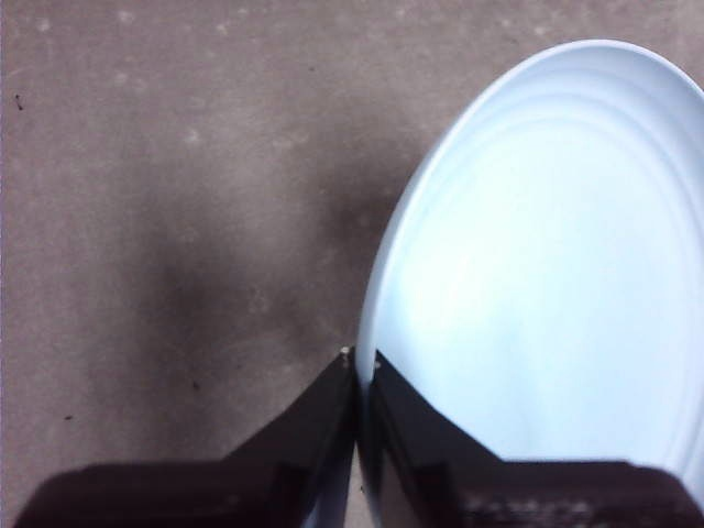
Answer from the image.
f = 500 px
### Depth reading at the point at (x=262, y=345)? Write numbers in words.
thirty-four centimetres

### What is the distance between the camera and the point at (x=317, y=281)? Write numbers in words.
thirty-seven centimetres

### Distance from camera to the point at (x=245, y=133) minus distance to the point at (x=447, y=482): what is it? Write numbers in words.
thirty-six centimetres

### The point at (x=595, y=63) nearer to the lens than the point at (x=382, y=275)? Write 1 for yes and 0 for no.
0

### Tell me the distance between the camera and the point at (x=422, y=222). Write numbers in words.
fifteen centimetres

